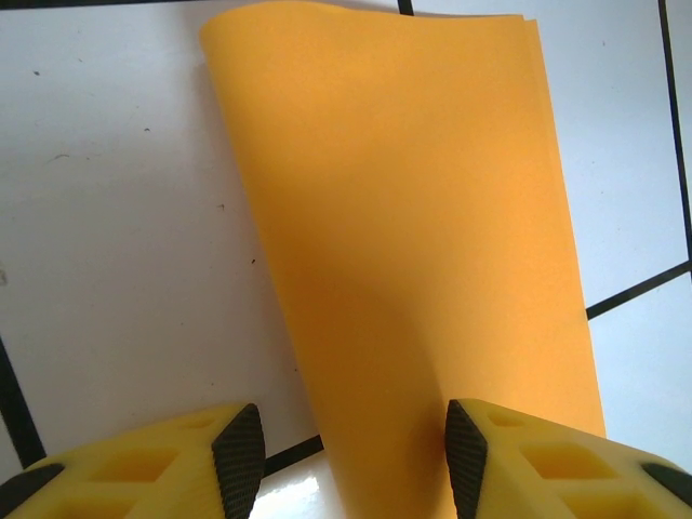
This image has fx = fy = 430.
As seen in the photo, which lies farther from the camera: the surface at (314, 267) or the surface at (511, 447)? The surface at (314, 267).
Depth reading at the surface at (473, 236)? 0.111 meters.
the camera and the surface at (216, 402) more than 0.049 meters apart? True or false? True.
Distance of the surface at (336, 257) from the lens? 0.095 meters.
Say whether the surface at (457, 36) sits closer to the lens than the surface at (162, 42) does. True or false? False.
